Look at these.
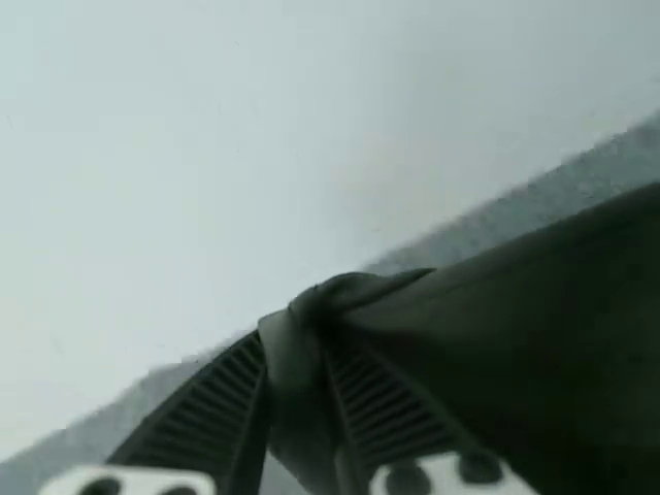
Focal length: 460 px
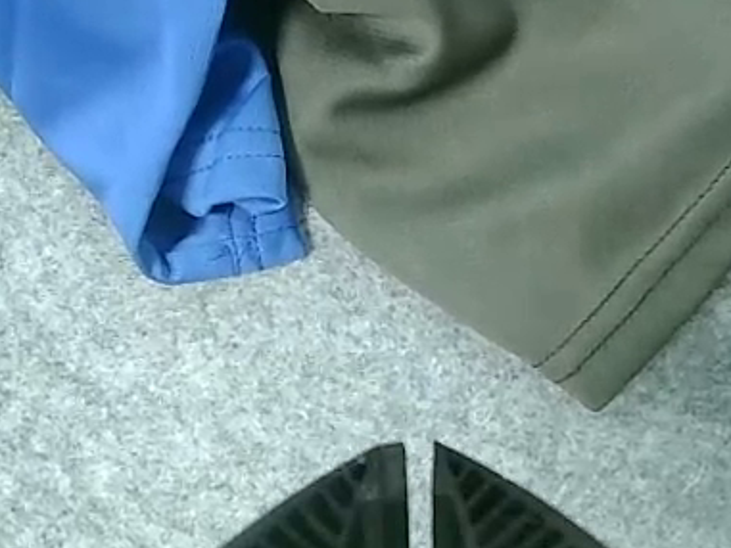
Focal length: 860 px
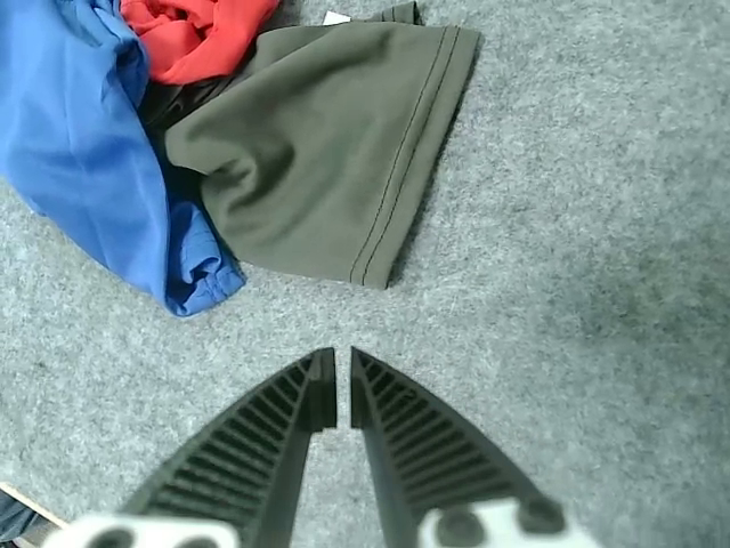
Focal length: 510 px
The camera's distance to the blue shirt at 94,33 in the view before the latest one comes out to 21.5 centimetres.
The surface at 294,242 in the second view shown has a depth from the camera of 23.3 centimetres.
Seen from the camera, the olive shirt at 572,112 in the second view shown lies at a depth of 21.4 centimetres.
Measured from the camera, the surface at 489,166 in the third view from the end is 30.8 centimetres away.
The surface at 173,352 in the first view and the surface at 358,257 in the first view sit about 14.8 centimetres from each other.
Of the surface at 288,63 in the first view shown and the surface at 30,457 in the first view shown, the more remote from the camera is the surface at 30,457 in the first view shown.
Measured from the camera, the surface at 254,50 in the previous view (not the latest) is 22.4 centimetres away.
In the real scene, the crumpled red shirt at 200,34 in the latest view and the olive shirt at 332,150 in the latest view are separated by 10.5 centimetres, point to point.
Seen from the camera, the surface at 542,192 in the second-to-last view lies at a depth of 21.4 centimetres.
